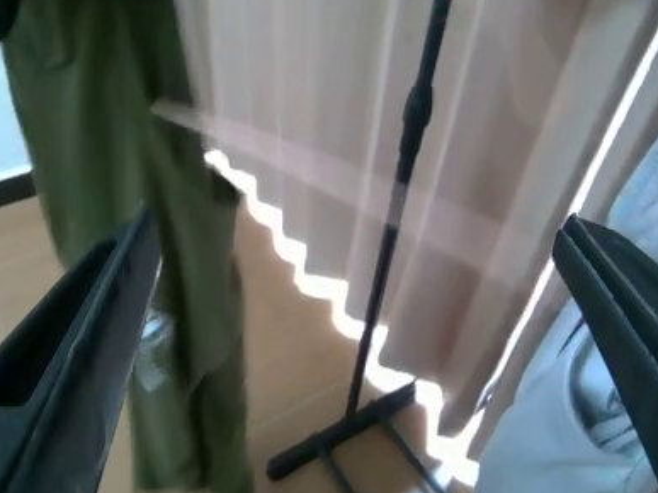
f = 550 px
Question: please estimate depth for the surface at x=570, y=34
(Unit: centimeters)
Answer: 60.4 centimeters

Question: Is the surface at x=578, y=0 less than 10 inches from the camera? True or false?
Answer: False

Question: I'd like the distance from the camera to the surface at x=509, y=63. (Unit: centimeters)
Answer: 69.1 centimeters

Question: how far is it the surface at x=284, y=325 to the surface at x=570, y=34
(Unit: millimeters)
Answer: 930 millimeters

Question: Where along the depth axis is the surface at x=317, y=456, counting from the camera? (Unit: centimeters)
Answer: 112.1 centimeters

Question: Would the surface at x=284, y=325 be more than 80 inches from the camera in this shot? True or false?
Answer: False

